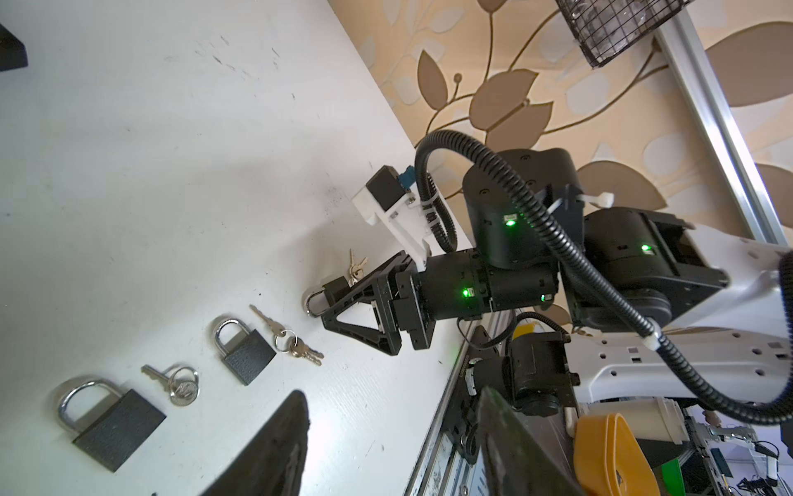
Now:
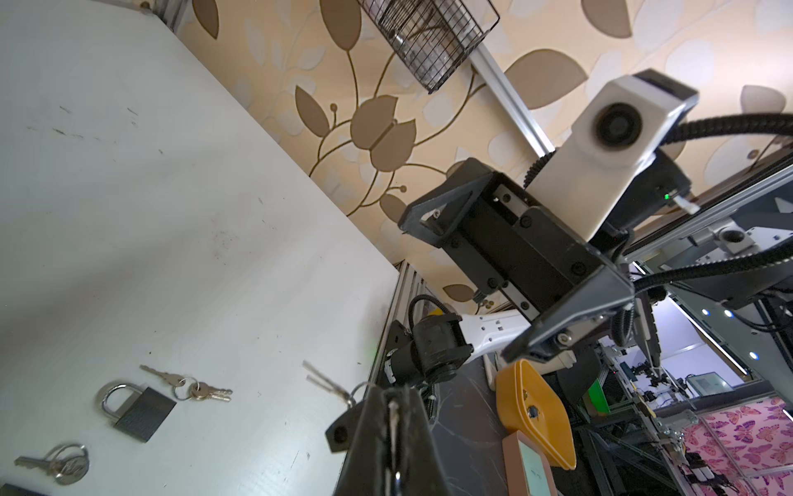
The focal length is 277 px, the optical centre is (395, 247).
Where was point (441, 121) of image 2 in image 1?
[587, 109]
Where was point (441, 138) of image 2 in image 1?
[581, 129]
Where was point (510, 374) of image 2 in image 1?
[598, 428]
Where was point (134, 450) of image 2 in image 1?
[235, 390]
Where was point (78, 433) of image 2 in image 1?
[193, 357]
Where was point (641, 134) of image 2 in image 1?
moved
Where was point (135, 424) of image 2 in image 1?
[240, 365]
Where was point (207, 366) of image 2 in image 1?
[306, 324]
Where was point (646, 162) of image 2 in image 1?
moved
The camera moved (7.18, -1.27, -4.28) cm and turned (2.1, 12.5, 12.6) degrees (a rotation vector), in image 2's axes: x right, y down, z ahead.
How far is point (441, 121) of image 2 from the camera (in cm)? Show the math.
Match in image 1: (587, 109)
Lens distortion: small, but non-square pixels can throw off triangulation
Estimated depth ≈ 59.8 cm
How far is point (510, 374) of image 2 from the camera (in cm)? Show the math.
Match in image 1: (598, 428)
Lens distortion: small, but non-square pixels can throw off triangulation
Estimated depth ≈ 69.1 cm
